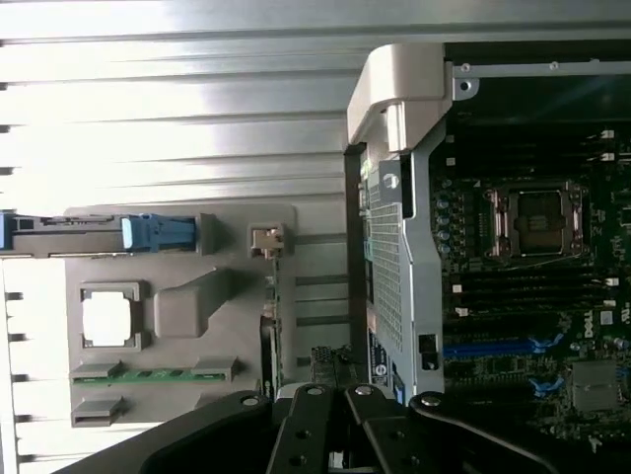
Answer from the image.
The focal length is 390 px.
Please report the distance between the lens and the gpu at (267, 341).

29.7 cm

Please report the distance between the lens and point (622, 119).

35.8 cm

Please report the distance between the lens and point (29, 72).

36.4 cm

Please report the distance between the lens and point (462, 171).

35.8 cm

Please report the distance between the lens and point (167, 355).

37.0 cm

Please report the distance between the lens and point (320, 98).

37.0 cm

